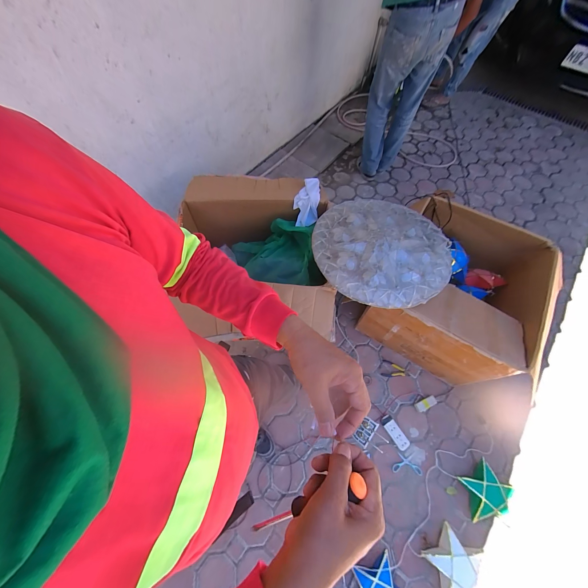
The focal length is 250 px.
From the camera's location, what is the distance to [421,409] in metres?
1.320

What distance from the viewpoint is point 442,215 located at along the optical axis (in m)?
1.473

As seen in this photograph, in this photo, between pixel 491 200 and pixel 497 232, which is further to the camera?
pixel 491 200

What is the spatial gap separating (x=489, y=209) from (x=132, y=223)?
2.686 metres

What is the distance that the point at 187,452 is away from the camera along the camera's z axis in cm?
23.7

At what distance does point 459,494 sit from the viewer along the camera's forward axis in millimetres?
1152

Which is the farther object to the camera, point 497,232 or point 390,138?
point 390,138

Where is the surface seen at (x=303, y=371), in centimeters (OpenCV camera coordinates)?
(1.1, 9.1, 29.0)

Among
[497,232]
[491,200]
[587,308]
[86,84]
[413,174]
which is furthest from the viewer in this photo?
[413,174]

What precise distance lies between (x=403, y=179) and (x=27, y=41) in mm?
2431

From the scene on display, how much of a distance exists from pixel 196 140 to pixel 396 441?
6.960 ft

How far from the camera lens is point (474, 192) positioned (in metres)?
2.177

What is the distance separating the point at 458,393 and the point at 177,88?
86.23 inches

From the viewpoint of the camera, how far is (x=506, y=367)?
98.0 centimetres

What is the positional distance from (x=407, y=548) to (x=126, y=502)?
1446 mm

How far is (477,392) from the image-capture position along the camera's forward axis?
135.4cm

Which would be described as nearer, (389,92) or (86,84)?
(86,84)

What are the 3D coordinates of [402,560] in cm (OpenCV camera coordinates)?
(46.1, 112.9, 105.8)

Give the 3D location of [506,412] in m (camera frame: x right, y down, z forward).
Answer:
(1.072, 0.596, 1.257)

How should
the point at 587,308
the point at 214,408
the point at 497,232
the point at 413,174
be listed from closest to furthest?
the point at 214,408 < the point at 497,232 < the point at 587,308 < the point at 413,174

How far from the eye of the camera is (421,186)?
2.289 metres

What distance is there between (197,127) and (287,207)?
81.6 centimetres

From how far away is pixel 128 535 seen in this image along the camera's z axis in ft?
0.600
